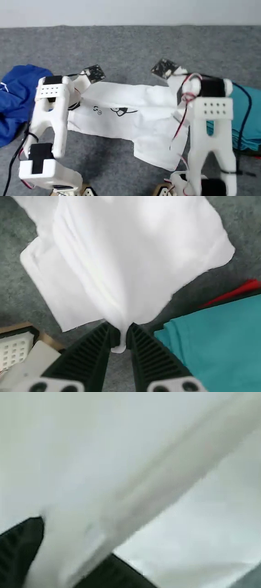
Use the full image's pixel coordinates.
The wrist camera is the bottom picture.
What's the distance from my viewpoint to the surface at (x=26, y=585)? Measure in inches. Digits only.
4.5
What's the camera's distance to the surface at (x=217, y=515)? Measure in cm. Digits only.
15.2
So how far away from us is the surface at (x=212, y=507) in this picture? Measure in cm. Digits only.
15.0
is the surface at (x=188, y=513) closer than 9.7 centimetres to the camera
Nope.
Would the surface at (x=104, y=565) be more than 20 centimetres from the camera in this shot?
Nope.
